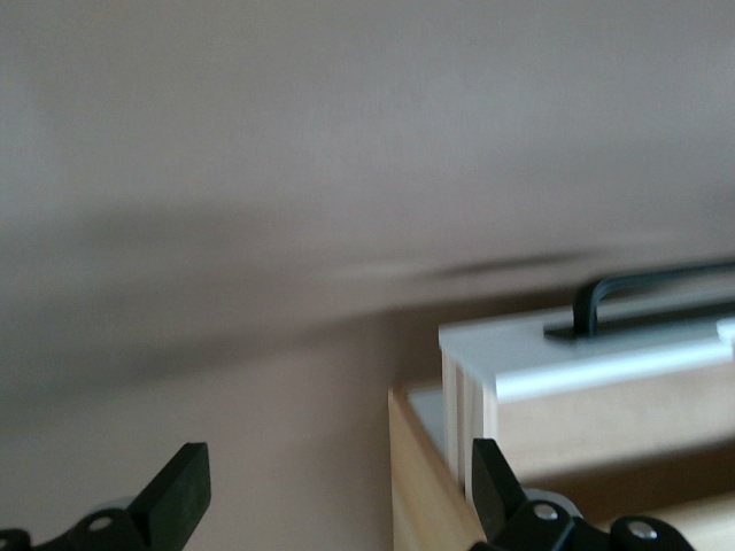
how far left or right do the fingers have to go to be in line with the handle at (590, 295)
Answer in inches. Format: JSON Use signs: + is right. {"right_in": 5.6}
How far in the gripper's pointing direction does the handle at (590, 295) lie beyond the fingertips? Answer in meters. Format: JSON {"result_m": 0.105}
